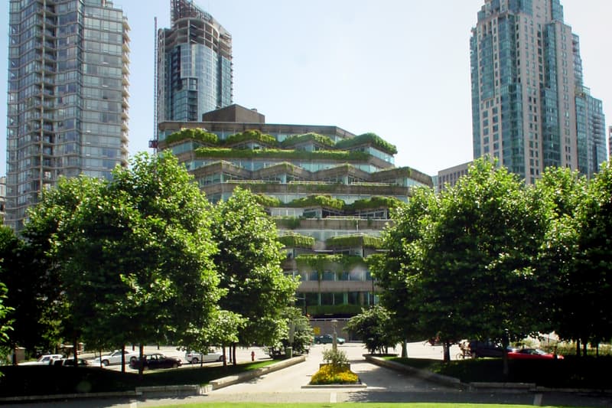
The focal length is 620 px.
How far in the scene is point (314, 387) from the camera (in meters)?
31.9

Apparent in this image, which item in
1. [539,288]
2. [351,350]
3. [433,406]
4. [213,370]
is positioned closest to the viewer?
[433,406]

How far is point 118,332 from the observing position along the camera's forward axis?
29656 mm

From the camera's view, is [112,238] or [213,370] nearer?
[112,238]

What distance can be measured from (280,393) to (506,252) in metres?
13.0

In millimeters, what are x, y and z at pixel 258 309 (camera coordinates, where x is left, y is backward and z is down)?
(3015, -39062, 6656)

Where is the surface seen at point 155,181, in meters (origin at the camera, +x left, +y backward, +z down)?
(8.12, -33.47, -1.24)

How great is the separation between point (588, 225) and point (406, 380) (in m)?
13.0

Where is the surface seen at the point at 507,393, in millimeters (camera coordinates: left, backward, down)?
(-9365, -28781, 8778)

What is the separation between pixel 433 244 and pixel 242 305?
12982 mm

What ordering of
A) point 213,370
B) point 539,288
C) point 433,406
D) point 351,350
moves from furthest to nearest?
1. point 351,350
2. point 213,370
3. point 539,288
4. point 433,406

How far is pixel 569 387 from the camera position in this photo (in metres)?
29.3

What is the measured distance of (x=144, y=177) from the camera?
3359cm

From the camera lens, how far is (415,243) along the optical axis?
37312mm

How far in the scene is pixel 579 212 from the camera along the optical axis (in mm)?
32250

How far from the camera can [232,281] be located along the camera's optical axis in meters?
38.3

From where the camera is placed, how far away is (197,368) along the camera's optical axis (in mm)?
43031

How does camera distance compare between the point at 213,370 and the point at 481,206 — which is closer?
the point at 481,206

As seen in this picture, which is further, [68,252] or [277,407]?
[68,252]

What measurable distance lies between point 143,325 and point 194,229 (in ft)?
21.5

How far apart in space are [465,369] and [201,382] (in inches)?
569

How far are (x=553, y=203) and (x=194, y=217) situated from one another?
1933cm

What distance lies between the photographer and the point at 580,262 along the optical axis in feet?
97.1
